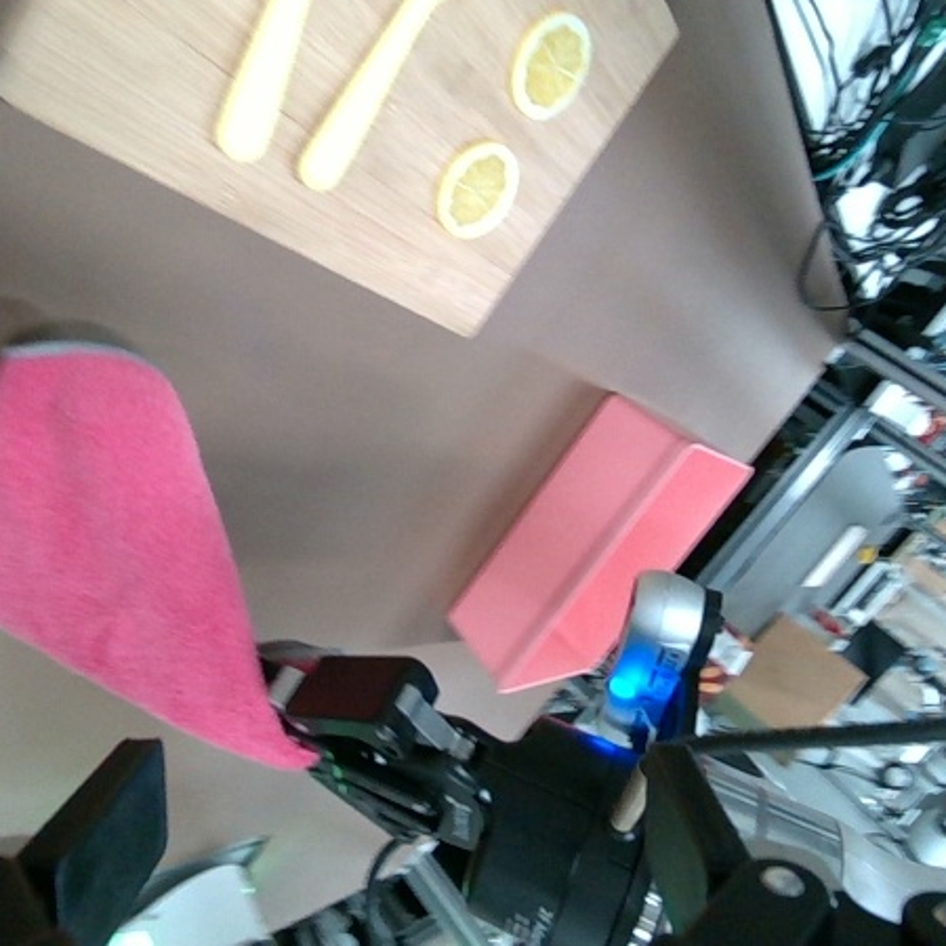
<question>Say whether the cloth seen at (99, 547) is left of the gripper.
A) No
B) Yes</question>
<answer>B</answer>
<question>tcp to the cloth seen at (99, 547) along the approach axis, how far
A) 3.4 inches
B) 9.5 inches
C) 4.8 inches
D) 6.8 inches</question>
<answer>B</answer>
